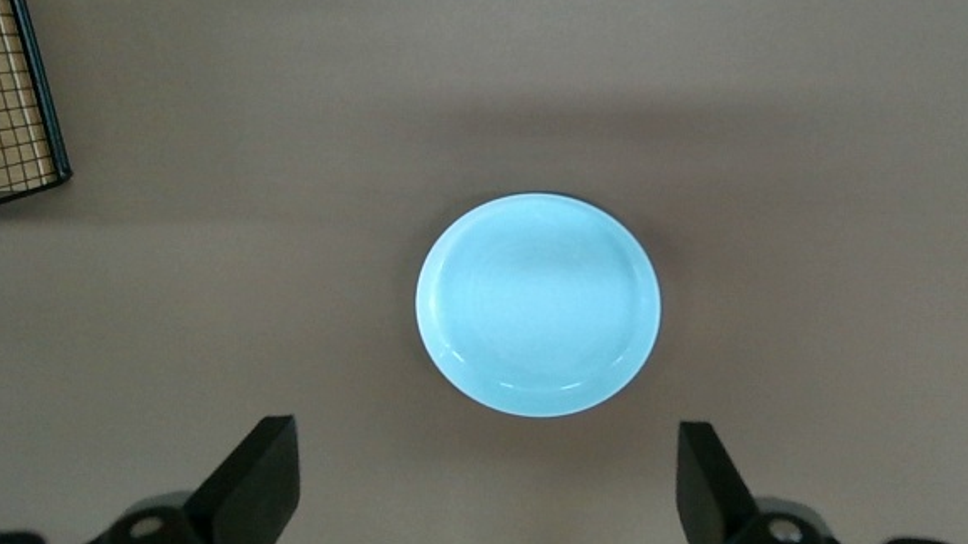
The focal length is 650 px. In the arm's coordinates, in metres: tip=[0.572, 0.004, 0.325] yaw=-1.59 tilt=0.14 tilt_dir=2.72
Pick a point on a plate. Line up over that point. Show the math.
Plate: pixel (536, 305)
Where the gripper would land: (541, 175)
Error right in the image ~ -0.005 m
Error up in the image ~ -0.104 m
Image right, in the arm's axes = (cos(yaw), sin(yaw)) = (cos(-1.59), sin(-1.59)) = (-0.019, -1.000)
Image up, in the arm's axes = (-sin(yaw), cos(yaw)) = (1.000, -0.019)
Move = error right * image right + error up * image up = -0.005 * (-0.019, -1.000) + (-0.104) * (1.000, -0.019) = (-0.104, 0.007) m
New position = tip + move = (0.572, 0.004) + (-0.104, 0.007) = (0.468, 0.011) m
Distance to move = sqrt((-0.104)**2 + 0.007**2) = 0.104 m
Lined up before the move (within 0.02 m)? 0.104 >= 0.02, so no
